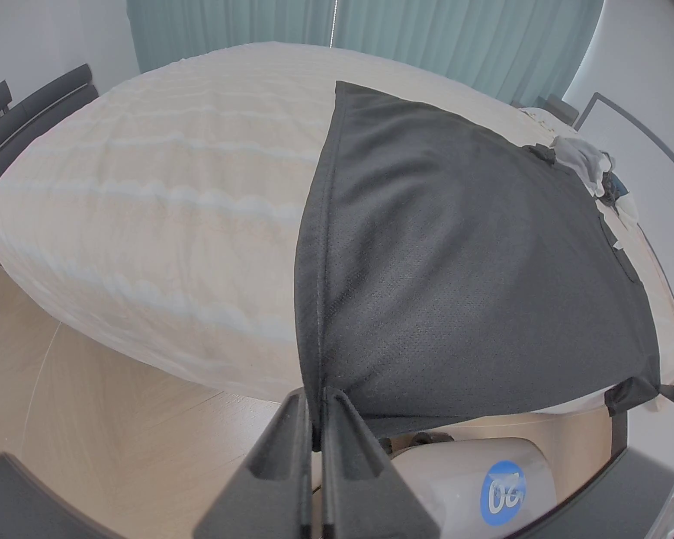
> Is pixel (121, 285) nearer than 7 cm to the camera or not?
No
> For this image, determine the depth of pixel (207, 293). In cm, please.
11 cm
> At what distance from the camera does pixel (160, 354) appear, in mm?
175 mm
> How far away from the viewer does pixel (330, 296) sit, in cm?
12 cm
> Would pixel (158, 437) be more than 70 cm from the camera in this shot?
No
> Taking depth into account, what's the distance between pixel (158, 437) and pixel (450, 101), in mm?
1053 mm
